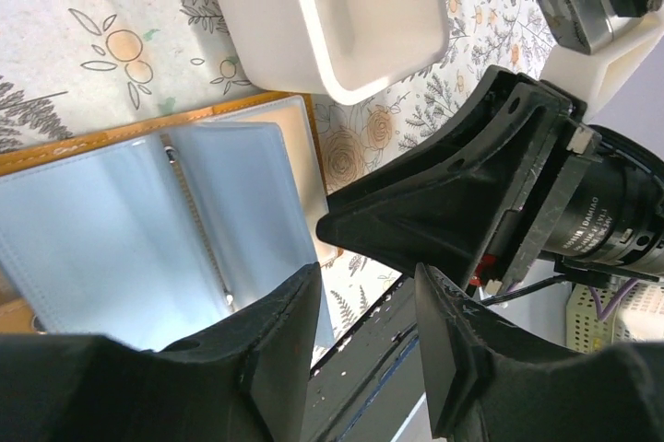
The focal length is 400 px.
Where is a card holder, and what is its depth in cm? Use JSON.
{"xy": [103, 246], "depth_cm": 15.3}
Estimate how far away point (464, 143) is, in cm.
20.7
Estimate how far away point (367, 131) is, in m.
0.26
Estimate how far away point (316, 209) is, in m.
0.21
